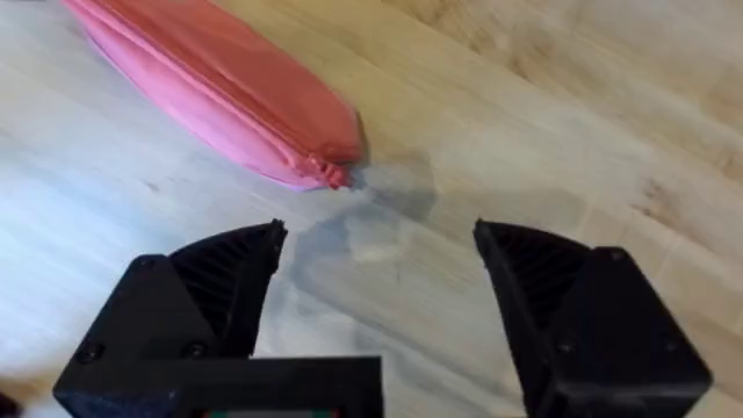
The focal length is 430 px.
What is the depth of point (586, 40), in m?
0.33
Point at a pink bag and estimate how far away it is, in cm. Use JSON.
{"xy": [223, 80], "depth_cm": 24.7}
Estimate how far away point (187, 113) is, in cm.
27.0
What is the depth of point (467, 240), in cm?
33.3
